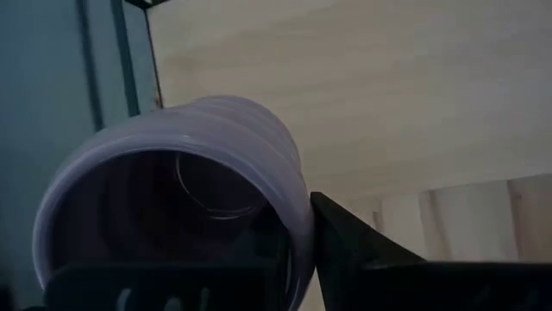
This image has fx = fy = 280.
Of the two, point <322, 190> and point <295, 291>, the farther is point <322, 190>.
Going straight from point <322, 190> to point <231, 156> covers 0.142 meters.
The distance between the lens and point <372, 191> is 0.202 meters.
